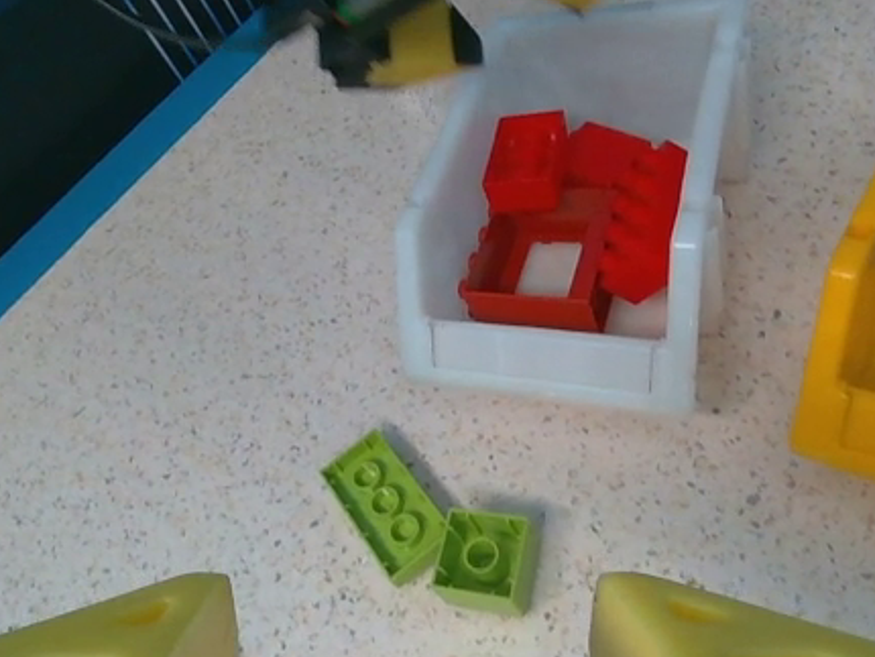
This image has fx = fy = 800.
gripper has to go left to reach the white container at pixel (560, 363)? No.
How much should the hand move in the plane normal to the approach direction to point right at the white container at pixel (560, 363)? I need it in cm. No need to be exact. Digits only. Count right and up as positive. 6, -8
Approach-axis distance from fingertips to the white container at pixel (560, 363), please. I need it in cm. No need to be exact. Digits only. 20
